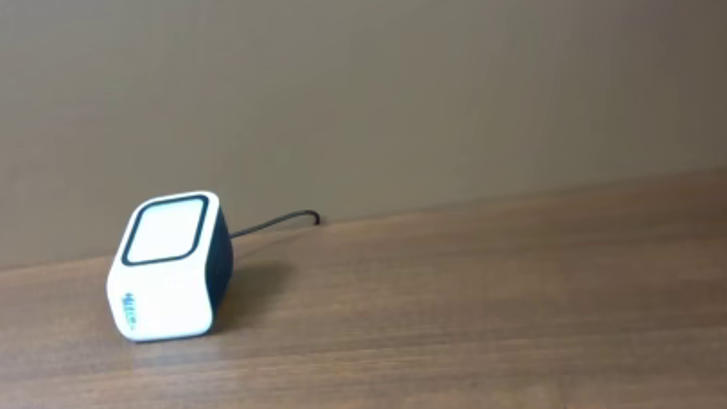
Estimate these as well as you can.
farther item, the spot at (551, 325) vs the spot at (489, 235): the spot at (489, 235)
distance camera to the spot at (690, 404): 32.8 cm
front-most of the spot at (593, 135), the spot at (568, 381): the spot at (568, 381)
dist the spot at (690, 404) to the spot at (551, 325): 10.5 cm
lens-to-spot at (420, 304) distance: 47.1 cm
